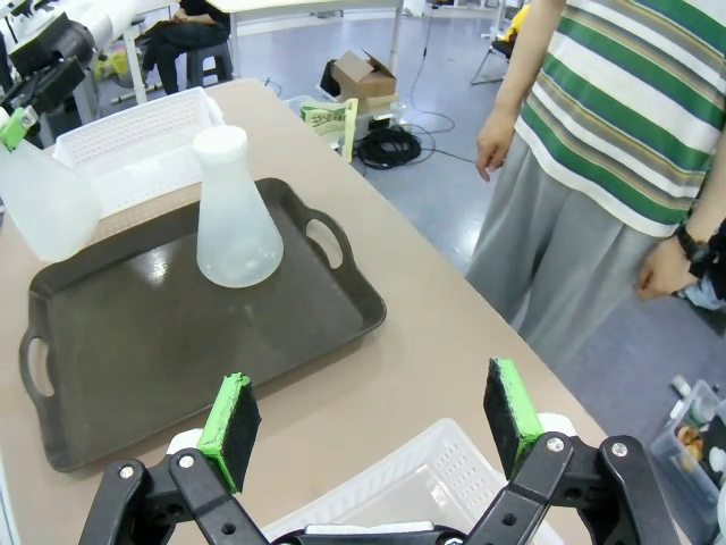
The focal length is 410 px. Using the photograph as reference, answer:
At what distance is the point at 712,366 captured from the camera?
1.42 m

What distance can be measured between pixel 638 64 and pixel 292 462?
62.5cm

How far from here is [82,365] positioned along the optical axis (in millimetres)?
378

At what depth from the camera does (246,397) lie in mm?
126

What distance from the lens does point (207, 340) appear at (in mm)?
415

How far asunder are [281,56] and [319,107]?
1.73m

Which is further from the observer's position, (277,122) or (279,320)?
(277,122)

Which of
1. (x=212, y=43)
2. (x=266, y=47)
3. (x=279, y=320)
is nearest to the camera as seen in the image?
(x=279, y=320)

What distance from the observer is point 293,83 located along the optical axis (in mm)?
2693

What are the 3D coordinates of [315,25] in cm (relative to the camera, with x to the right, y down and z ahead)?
(-51.1, -271.8, 374.0)

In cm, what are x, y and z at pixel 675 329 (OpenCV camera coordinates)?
(147.6, 22.0, 155.3)

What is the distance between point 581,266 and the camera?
0.64 metres

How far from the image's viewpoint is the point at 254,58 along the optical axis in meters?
3.02

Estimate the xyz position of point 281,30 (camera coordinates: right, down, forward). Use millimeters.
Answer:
(-843, -2586, 3603)

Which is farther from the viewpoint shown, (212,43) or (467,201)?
(212,43)

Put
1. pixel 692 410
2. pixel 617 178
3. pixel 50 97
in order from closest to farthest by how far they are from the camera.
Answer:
pixel 50 97 → pixel 617 178 → pixel 692 410

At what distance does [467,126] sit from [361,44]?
1615 mm

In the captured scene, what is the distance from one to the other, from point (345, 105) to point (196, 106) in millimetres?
1279

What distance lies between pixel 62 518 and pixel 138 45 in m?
3.04

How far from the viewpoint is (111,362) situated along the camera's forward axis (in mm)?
385

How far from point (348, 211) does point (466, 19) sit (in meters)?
5.26

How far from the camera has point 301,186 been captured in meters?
0.59
